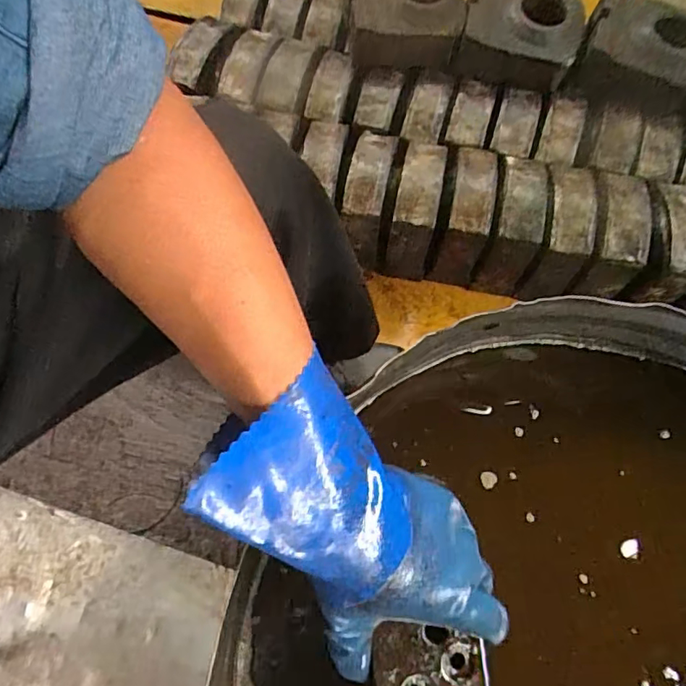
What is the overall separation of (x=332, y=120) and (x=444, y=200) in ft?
0.775

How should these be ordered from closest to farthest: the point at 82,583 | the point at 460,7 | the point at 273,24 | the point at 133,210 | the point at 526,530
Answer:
the point at 133,210, the point at 526,530, the point at 82,583, the point at 460,7, the point at 273,24

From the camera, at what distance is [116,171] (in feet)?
0.859

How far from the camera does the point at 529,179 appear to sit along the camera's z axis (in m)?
0.815

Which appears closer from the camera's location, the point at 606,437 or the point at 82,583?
the point at 606,437

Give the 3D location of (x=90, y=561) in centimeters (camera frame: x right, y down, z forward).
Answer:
(-34.1, 29.6, 72.8)

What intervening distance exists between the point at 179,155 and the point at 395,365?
249 millimetres

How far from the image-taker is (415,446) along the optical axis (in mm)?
495

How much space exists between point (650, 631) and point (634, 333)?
0.253 m

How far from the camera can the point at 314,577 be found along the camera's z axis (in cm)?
29.7

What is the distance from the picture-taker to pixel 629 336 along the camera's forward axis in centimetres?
50.8

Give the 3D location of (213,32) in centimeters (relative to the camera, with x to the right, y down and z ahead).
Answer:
(-22.3, -53.2, 92.4)

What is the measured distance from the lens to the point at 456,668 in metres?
0.344

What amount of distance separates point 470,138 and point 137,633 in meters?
0.856

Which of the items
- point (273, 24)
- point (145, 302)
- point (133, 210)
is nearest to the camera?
point (133, 210)

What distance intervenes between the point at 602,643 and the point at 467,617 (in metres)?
0.196

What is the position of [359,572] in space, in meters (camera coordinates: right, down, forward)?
(0.009, 0.125, 0.293)

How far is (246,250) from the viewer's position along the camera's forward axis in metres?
0.284

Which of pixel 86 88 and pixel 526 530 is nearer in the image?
pixel 86 88

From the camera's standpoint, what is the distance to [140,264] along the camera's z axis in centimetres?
27.1

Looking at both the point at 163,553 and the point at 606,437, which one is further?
the point at 163,553

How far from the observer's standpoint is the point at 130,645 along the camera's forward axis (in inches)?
27.49

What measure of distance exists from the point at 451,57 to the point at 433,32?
4.7cm
